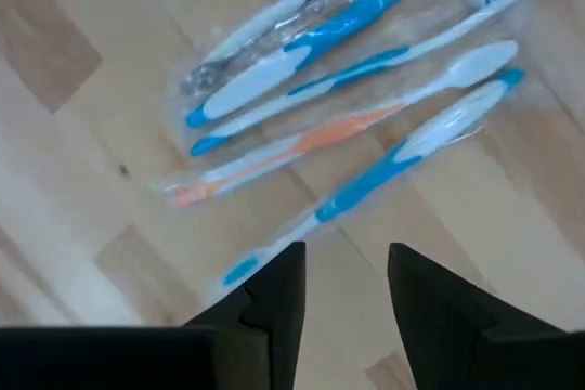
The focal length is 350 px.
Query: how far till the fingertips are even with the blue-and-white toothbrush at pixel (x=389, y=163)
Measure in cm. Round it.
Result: 7 cm
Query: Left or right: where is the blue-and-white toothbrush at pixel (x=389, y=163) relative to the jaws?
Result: right
